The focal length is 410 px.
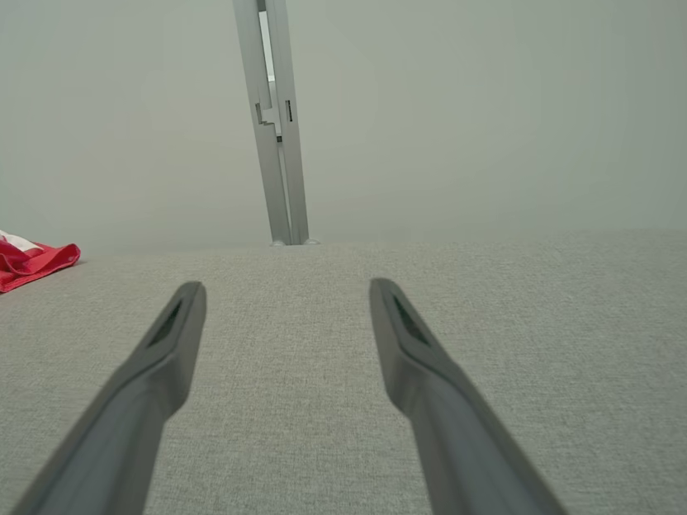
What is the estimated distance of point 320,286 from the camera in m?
0.39

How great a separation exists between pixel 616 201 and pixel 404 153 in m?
0.36

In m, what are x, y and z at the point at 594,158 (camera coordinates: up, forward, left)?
(0.158, 0.721, -0.398)

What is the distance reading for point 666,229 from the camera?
50.2 centimetres

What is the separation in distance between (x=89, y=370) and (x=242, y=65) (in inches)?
21.85

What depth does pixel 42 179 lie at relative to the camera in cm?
75.3

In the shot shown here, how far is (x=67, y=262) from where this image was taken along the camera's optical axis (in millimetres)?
477

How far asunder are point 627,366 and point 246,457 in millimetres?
246

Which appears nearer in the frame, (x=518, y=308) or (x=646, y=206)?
(x=518, y=308)

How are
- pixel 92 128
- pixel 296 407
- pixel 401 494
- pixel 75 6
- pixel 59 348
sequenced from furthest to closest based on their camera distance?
pixel 92 128
pixel 75 6
pixel 59 348
pixel 296 407
pixel 401 494

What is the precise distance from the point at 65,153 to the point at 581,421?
34.80 inches

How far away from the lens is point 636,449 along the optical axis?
0.23 metres

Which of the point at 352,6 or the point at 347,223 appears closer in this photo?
the point at 352,6

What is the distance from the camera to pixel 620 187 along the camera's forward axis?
0.74m

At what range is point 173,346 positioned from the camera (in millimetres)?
82

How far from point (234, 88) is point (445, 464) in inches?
28.21

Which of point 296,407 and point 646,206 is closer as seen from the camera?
point 296,407

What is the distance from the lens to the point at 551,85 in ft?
2.21

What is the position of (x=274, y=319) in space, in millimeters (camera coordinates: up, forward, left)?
(-53, 338, 57)

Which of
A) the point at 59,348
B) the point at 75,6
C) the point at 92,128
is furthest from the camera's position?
the point at 92,128

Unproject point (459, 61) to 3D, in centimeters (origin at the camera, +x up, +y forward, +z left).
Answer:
(30.0, 65.9, -17.5)

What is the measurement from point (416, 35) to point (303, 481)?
639 millimetres

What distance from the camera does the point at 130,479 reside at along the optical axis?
0.06 metres
